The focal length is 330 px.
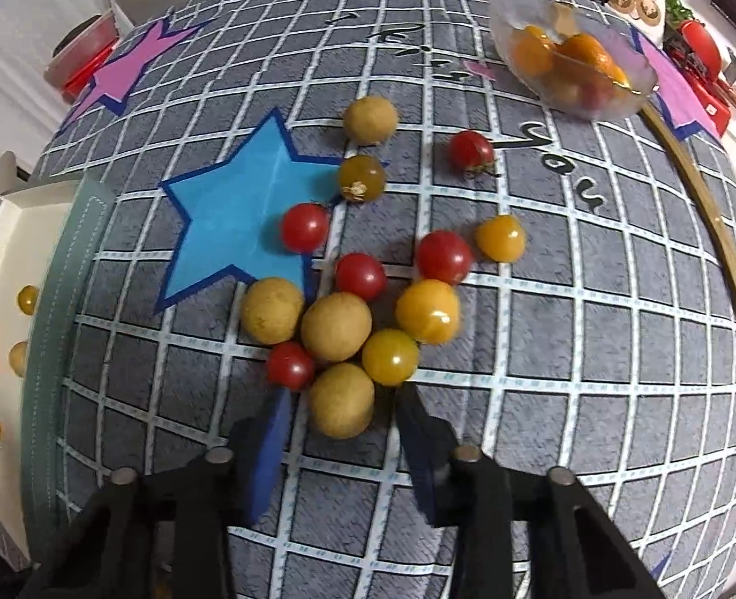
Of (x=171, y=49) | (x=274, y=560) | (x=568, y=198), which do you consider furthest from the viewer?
(x=171, y=49)

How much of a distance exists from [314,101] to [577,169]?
160mm

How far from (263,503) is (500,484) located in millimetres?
59

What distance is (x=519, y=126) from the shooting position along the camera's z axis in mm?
160

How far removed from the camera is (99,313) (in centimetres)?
14.8

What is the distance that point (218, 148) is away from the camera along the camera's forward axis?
0.17m

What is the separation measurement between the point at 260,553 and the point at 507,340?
14.5 centimetres

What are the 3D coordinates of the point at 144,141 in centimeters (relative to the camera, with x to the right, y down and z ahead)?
(-16.4, -12.1, 18.4)

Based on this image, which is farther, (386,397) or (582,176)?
(582,176)

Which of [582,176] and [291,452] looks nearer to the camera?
[291,452]

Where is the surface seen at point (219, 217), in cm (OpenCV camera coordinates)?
(-7.7, -4.4, 15.6)

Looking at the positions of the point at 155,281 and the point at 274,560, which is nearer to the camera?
the point at 274,560

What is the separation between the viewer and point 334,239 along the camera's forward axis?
5.82 inches

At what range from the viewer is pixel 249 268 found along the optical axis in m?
0.15

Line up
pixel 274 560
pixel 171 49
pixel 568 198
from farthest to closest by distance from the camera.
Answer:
pixel 171 49 > pixel 568 198 > pixel 274 560

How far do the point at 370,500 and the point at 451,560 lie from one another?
48 millimetres

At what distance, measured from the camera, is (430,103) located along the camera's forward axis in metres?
0.17

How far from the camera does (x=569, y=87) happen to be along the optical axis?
0.443ft

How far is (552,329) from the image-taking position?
129 mm

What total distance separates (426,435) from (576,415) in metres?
0.09

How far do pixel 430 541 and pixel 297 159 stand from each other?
0.636 ft

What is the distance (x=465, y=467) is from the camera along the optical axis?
7.1 cm

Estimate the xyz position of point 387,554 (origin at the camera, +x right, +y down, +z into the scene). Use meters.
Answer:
(0.010, 0.107, 0.108)
